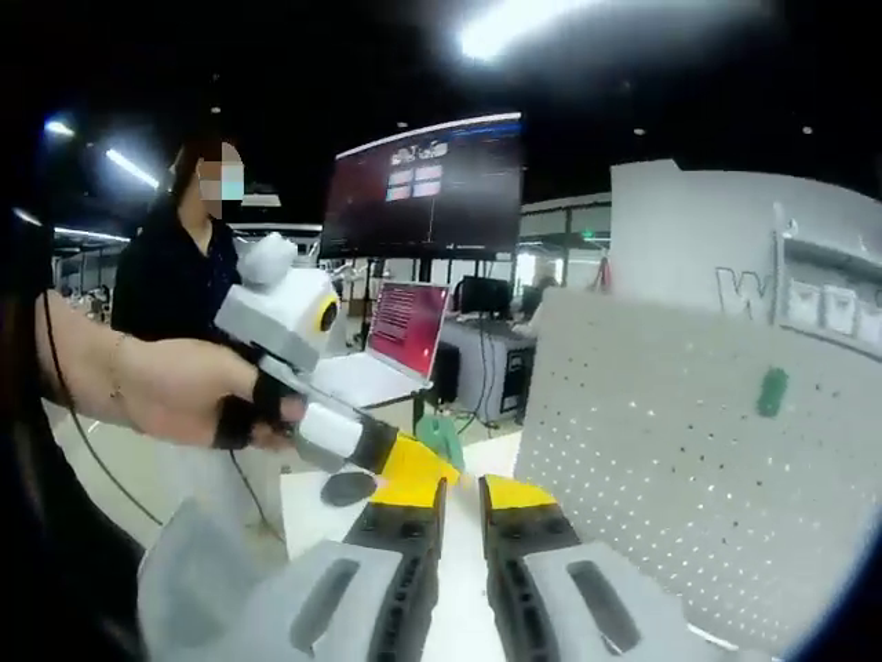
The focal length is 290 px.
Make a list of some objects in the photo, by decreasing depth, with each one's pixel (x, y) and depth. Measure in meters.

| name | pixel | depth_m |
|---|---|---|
| black computer monitor | [476, 294] | 3.063 |
| black computer tower | [445, 370] | 2.749 |
| silver laptop | [403, 341] | 0.787 |
| large black monitor | [452, 191] | 0.587 |
| green oval object | [438, 433] | 0.178 |

